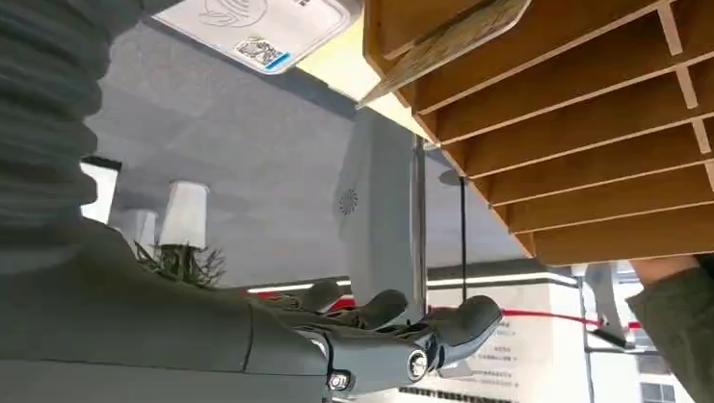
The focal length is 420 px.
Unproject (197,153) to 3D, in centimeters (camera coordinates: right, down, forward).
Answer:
(-91.9, -27.6, 244.8)

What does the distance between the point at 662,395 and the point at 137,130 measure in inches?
242.45

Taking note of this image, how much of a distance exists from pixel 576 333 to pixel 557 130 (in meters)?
6.124

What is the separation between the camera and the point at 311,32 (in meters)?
0.230

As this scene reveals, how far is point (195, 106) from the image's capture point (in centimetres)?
194.8

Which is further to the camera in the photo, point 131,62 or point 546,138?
point 131,62

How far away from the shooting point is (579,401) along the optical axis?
5038mm

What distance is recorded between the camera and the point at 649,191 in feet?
0.669

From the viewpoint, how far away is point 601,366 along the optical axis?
210.06 inches

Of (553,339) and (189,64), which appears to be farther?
(553,339)

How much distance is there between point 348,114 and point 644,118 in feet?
5.992

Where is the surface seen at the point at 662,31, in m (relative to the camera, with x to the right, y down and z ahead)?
(0.115, -0.064, 0.152)

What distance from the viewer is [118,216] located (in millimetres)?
3712

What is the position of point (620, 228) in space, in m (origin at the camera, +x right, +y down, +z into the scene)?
(0.155, 0.016, 0.237)

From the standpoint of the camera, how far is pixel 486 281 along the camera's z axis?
222.07 inches

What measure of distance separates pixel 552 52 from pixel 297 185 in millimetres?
2789

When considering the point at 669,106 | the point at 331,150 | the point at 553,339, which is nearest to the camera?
the point at 669,106

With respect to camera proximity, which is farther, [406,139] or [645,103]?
[406,139]

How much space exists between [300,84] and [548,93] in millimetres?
1645

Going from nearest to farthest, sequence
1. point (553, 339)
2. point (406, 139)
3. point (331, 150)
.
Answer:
point (406, 139) → point (331, 150) → point (553, 339)

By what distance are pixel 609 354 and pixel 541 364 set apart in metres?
1.186

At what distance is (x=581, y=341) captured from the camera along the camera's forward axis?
5392 millimetres

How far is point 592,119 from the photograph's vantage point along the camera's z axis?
0.186 metres
